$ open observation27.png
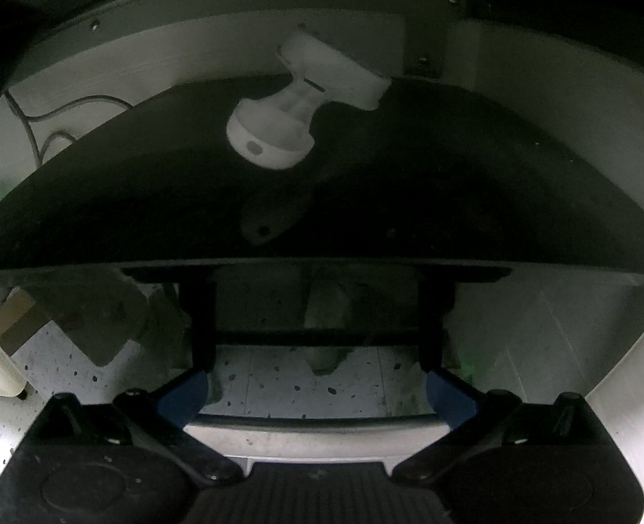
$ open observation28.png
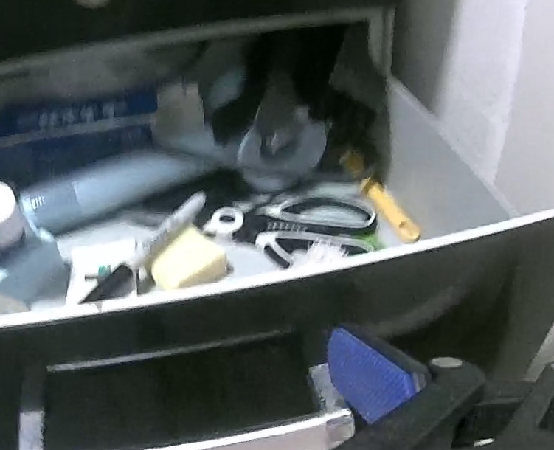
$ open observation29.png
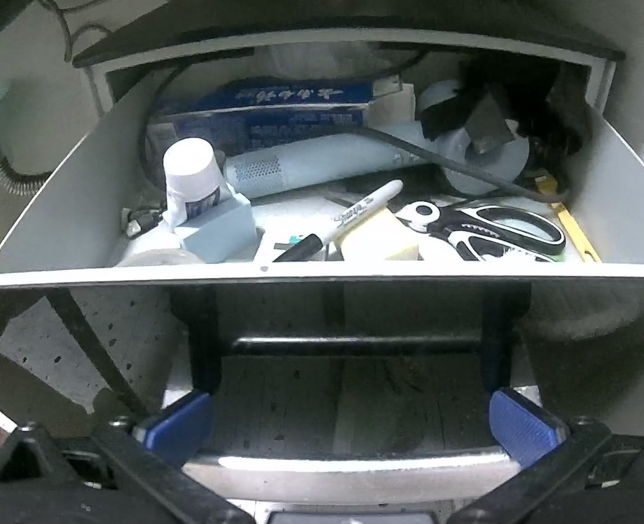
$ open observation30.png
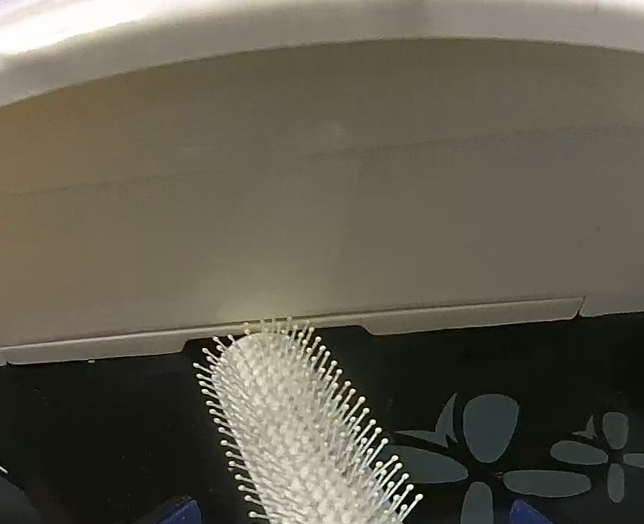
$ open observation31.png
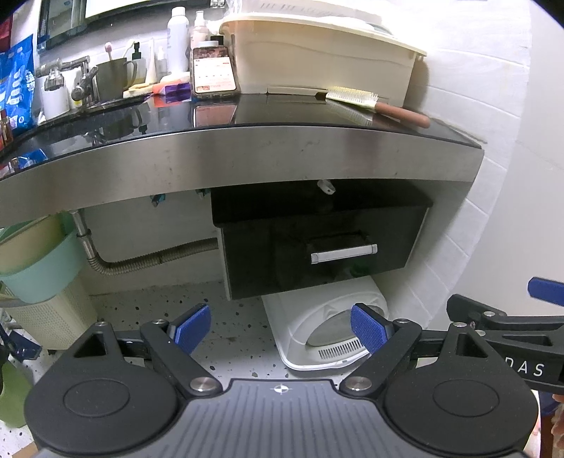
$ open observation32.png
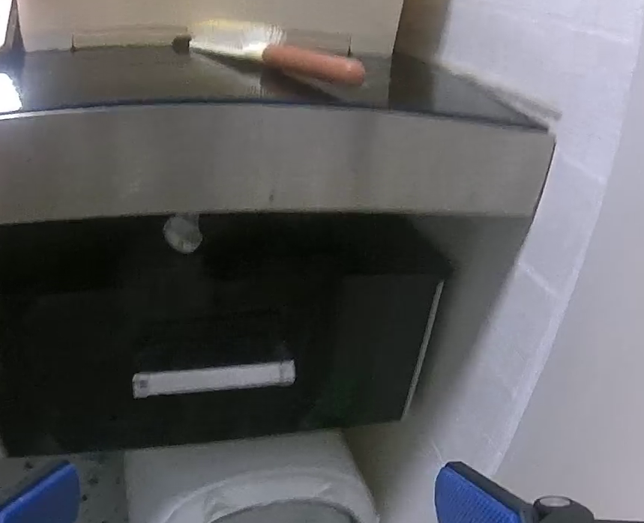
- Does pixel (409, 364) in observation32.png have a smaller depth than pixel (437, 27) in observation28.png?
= No.
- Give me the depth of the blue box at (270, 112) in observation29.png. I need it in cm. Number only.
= 35.2
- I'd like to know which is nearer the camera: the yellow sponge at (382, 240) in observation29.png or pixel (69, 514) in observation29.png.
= pixel (69, 514) in observation29.png
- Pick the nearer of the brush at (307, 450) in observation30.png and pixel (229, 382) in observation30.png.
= brush at (307, 450) in observation30.png
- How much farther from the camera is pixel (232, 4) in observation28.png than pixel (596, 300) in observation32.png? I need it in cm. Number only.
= 5.6
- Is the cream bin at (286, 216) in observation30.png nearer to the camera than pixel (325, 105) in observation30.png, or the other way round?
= pixel (325, 105) in observation30.png
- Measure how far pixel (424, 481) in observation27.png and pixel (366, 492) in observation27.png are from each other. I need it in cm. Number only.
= 1.2
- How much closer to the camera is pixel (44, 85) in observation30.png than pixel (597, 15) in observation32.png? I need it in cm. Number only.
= 22.4
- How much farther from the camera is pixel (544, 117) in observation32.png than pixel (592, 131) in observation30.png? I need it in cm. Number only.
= 24.5
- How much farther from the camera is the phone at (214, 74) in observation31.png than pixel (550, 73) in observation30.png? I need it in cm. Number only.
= 25.1
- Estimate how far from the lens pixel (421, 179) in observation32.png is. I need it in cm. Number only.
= 37.0
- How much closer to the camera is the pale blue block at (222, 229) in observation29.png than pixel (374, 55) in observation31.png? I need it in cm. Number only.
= 11.5
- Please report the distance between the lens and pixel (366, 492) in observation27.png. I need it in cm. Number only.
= 4.7
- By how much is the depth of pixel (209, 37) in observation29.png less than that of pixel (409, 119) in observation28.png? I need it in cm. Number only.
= 10.5
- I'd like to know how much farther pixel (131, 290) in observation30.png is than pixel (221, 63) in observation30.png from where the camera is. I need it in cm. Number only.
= 7.0
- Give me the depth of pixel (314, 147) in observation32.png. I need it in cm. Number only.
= 33.6
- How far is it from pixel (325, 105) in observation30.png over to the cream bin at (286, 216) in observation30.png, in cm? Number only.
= 4.5
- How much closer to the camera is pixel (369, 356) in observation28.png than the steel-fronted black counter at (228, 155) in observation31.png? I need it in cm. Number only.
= 15.9
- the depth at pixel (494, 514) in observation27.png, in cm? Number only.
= 3.7
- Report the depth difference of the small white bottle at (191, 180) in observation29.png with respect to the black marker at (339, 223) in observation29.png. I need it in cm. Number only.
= -3.9
